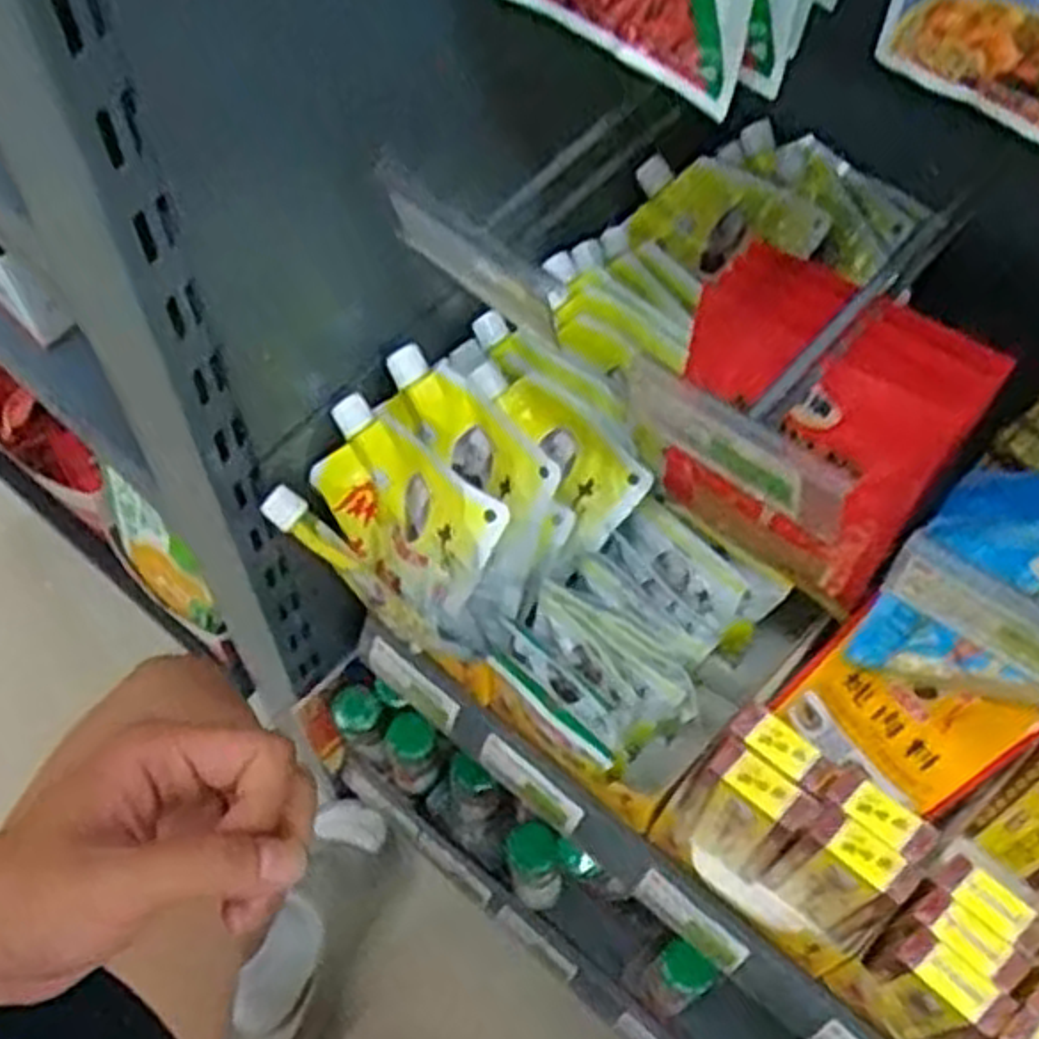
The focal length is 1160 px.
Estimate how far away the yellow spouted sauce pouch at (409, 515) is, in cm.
67.0
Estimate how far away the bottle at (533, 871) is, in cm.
90.9
